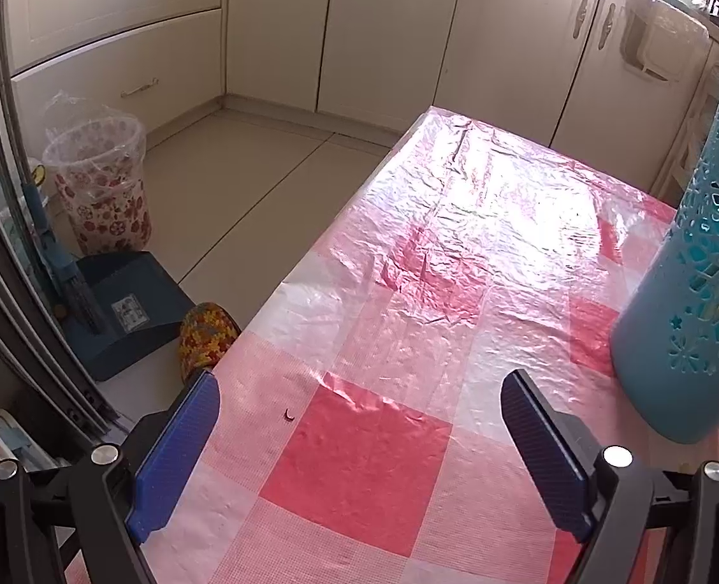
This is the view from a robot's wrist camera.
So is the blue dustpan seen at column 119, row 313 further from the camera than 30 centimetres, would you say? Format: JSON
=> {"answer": true}
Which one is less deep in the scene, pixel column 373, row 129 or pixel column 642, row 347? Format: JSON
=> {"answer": "pixel column 642, row 347"}
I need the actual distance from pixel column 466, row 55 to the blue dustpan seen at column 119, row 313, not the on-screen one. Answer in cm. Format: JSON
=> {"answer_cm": 104.9}
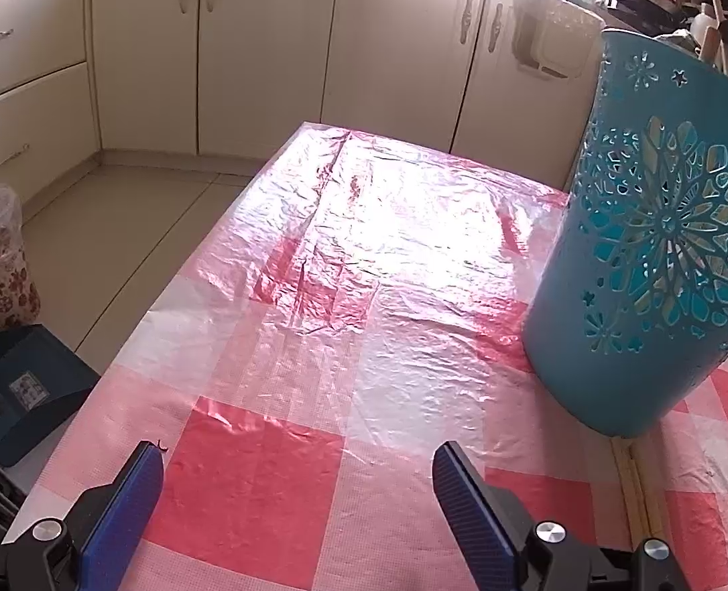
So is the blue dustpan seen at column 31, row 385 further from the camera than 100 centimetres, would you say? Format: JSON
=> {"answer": false}
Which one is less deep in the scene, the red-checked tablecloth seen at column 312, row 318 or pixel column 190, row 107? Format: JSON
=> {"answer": "red-checked tablecloth seen at column 312, row 318"}
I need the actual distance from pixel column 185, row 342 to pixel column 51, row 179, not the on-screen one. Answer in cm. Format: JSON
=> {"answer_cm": 119.2}
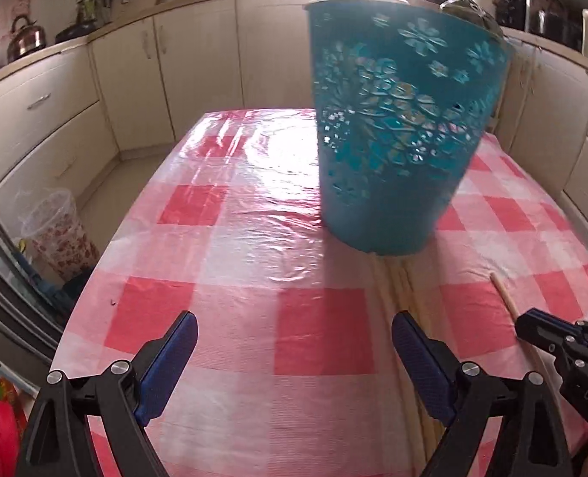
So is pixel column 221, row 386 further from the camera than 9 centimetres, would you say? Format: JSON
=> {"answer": true}
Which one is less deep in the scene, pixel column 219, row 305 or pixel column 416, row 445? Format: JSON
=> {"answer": "pixel column 416, row 445"}
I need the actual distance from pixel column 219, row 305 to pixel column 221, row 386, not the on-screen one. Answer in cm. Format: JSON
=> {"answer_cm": 5.1}
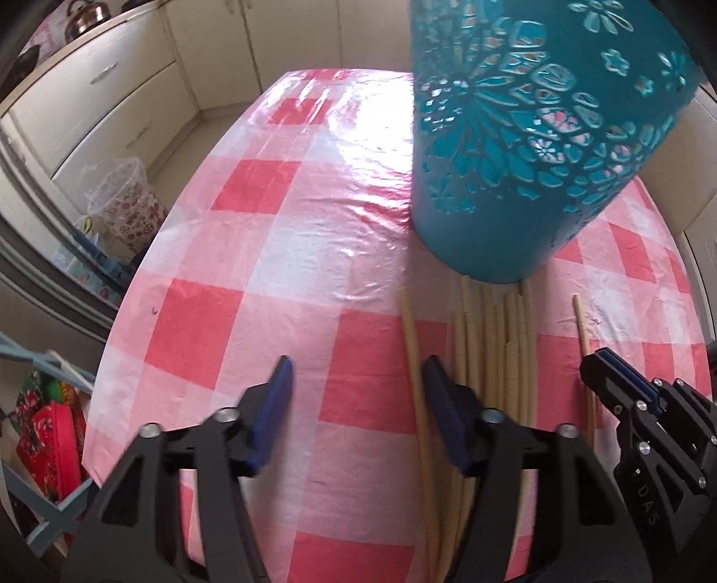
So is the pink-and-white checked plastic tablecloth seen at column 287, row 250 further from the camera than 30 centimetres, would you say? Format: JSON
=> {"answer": false}
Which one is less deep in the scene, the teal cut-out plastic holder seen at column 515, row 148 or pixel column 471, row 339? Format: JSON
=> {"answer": "teal cut-out plastic holder seen at column 515, row 148"}
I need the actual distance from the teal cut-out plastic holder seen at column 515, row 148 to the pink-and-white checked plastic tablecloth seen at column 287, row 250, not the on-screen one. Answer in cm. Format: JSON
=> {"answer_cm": 12.3}
